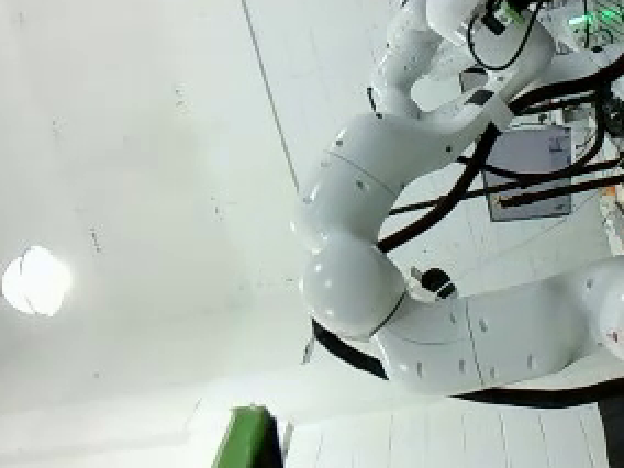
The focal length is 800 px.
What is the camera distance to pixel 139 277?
5.088m

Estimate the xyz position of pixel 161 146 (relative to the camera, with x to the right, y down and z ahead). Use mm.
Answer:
(-915, -520, 4743)

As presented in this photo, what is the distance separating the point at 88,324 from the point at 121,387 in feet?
2.534

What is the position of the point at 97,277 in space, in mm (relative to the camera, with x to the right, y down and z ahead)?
(-1411, 287, 5112)

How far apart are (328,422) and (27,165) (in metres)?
2.507

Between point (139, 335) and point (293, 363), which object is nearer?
point (293, 363)

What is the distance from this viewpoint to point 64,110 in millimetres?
4716

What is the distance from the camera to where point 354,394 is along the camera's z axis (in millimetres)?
4131

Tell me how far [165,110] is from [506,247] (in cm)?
215.8

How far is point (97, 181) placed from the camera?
4871 mm

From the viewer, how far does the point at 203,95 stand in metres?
4.602

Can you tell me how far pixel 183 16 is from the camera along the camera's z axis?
4.440 metres

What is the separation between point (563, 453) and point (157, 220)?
2816 mm

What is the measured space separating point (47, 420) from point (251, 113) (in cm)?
217.7

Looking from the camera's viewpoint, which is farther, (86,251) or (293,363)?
(86,251)

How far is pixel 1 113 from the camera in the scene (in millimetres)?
4748

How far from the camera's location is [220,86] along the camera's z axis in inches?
179.99

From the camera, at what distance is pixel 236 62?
4.514 m

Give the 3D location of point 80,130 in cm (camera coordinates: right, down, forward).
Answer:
(-143.9, -61.9, 475.8)

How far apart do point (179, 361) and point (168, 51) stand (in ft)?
5.998
